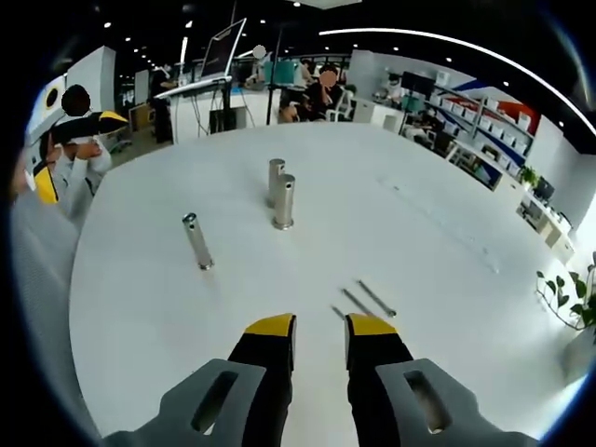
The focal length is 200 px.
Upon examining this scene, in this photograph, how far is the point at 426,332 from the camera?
15.1 centimetres

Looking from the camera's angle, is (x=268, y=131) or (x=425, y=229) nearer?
(x=425, y=229)

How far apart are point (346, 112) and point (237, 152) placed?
3367 mm

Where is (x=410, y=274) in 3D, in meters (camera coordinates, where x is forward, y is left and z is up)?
(0.206, -0.116, -0.055)

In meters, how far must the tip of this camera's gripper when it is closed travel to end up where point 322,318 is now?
0.038

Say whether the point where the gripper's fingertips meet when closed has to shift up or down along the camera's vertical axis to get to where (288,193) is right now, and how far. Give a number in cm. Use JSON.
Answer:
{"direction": "up", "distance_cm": 9.8}

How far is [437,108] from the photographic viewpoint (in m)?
3.481

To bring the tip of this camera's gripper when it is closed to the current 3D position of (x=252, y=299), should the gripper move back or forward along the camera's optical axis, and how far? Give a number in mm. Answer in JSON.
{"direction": "forward", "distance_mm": 37}

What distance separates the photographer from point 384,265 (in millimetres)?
212

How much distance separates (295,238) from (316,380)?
0.152 m

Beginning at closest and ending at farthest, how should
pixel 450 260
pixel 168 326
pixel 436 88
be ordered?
pixel 168 326
pixel 450 260
pixel 436 88

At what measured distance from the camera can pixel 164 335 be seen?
115mm

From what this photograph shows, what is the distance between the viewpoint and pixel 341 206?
0.288m

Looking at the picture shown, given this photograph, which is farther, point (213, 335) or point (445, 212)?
point (445, 212)

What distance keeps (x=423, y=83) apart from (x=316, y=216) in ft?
12.941

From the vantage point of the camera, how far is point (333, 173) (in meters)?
0.367

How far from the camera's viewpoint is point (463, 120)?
309.5cm

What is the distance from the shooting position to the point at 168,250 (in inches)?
7.13

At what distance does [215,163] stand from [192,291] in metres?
0.281

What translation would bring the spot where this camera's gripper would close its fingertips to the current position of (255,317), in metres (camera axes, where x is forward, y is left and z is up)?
(0.025, 0.051, -0.014)

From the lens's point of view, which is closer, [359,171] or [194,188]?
[194,188]

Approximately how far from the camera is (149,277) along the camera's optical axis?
151 millimetres

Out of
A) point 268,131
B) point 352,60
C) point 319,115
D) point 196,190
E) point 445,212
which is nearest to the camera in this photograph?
point 196,190

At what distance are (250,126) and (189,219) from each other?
6.818 feet

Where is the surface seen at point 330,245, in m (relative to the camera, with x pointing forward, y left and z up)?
(0.226, -0.022, -0.021)

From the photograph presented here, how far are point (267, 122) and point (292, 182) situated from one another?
1790 millimetres

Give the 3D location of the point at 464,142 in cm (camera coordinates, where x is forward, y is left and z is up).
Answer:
(308.5, -337.9, 188.4)
